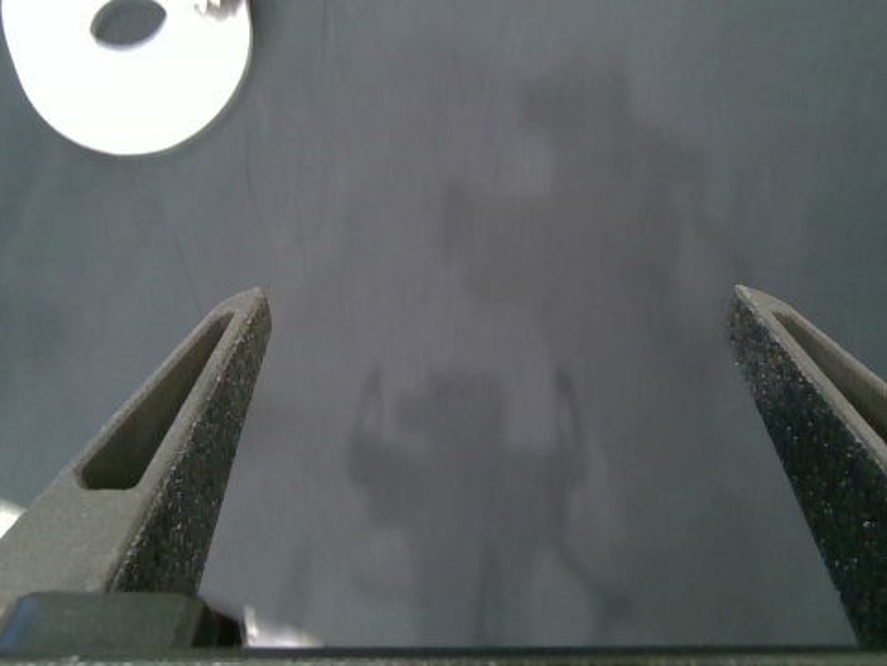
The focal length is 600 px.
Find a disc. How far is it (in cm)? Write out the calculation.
Position in the image: (121, 102)
Opposite edges: (19, 77), (241, 77)
Span in pixels = 241 - 19 = 222 px
Actual span ≈ 12.5 cm
Distance = focal length · actual span / span in pixels = 600 · 12.5 / 222 = 33.8 cm
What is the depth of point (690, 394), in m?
0.331
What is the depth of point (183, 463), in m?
0.085
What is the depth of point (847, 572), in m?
0.087
